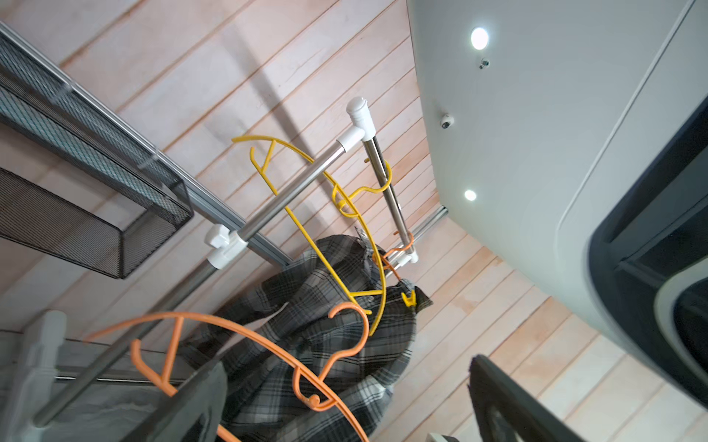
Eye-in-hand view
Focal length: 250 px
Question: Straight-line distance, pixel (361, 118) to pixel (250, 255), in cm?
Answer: 45.1 centimeters

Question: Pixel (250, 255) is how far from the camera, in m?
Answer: 0.630 meters

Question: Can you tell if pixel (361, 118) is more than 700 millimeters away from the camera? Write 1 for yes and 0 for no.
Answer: 0

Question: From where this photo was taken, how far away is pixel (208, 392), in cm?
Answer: 7.5 centimeters

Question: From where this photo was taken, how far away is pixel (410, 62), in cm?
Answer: 59.5 centimeters

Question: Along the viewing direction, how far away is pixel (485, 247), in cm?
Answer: 88.1 centimeters

